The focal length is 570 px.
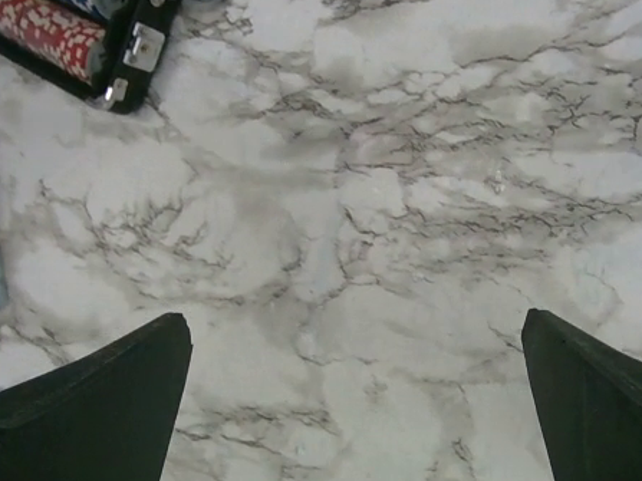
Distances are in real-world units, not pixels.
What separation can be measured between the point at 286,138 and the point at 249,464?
219 mm

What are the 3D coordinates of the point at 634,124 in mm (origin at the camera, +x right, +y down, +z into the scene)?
(160, -60, 274)

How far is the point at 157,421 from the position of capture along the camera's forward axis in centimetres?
12.9

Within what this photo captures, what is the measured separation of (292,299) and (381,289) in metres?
0.06

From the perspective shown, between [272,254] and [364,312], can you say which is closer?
[364,312]

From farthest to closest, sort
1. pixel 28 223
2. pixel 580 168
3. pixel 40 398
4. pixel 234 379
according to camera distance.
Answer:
pixel 28 223 > pixel 234 379 > pixel 580 168 > pixel 40 398

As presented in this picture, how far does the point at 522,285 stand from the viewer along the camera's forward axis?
0.30 m

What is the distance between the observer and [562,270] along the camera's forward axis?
11.41 inches

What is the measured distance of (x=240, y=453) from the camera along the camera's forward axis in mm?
387

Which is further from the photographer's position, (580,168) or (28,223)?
(28,223)

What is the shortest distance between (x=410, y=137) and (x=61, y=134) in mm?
294

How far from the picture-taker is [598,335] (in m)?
0.28

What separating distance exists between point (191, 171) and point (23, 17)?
0.519 ft

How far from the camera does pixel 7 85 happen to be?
0.50 meters

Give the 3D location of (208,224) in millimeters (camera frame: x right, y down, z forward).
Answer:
(-77, -11, 400)

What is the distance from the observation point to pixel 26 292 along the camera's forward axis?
1.605 feet

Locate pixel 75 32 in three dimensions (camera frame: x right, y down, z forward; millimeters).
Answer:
(-163, -139, 395)

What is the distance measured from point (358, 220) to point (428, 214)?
4.5cm

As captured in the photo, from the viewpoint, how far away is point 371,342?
342 mm

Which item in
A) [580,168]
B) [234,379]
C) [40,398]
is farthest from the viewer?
[234,379]

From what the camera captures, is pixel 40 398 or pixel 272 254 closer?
pixel 40 398

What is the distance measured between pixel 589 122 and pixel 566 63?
0.113 feet

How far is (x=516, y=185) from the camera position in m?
0.30
